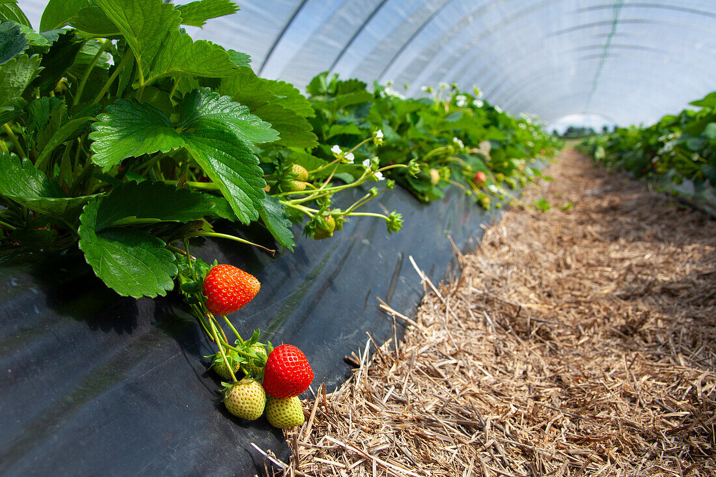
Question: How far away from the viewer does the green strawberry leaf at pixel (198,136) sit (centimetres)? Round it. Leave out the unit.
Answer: 34

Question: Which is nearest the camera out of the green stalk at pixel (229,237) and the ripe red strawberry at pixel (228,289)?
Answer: ripe red strawberry

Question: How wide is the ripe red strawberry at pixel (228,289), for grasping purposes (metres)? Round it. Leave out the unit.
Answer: 0.03

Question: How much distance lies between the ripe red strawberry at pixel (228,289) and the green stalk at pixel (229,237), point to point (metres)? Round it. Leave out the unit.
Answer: 0.08

